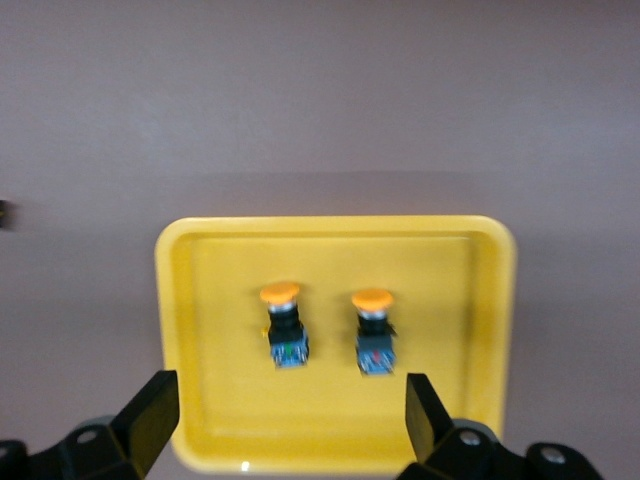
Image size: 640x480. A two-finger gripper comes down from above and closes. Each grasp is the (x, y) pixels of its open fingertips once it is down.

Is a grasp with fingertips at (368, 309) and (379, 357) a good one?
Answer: No

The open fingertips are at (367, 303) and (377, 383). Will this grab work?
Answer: No

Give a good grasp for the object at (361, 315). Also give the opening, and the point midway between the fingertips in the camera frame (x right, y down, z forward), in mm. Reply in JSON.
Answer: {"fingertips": [[344, 329], [404, 326]], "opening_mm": 60, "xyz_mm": [51, 86, 382]}

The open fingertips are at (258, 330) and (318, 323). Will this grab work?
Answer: Yes

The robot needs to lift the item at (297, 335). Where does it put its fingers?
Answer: [[260, 325], [314, 318]]

